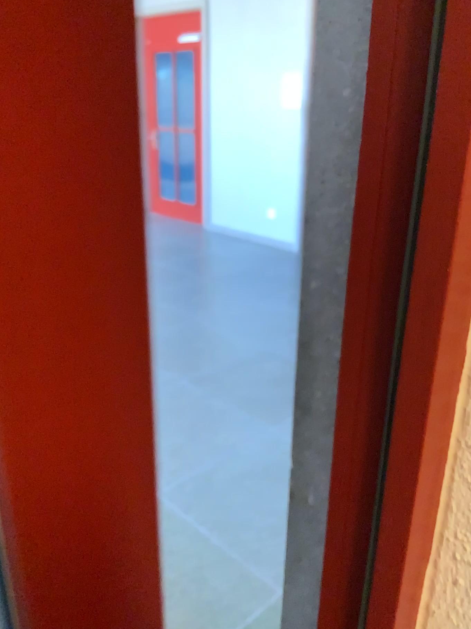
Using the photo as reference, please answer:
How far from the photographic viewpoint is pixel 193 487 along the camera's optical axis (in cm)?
232

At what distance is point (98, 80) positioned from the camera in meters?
0.29

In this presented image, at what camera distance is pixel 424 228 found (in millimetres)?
231

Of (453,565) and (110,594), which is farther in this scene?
(110,594)

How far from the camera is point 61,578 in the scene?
0.36 m

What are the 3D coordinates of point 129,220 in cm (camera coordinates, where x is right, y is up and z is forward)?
(-6, 5, 32)

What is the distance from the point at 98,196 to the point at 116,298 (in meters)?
0.06

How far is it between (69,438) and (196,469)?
2192 mm

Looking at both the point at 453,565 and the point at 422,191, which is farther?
the point at 453,565

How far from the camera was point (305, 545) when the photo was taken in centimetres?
47

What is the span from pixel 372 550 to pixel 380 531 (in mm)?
14

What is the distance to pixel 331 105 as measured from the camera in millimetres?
376

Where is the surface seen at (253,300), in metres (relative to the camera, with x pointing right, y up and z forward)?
(0.14, 0.11, 4.48)

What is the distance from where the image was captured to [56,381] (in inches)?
12.5

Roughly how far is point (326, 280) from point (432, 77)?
0.22 metres

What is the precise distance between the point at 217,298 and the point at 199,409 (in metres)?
1.81

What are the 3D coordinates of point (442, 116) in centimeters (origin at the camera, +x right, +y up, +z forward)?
(8, 8, 22)

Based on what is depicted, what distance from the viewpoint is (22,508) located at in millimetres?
325

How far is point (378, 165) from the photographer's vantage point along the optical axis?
0.25 metres

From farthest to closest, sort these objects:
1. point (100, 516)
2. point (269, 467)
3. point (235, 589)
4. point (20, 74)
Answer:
point (269, 467), point (235, 589), point (100, 516), point (20, 74)

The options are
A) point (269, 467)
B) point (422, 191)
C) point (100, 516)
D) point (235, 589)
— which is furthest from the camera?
point (269, 467)

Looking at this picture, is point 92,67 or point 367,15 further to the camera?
point 92,67

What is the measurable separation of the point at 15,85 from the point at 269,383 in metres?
2.99
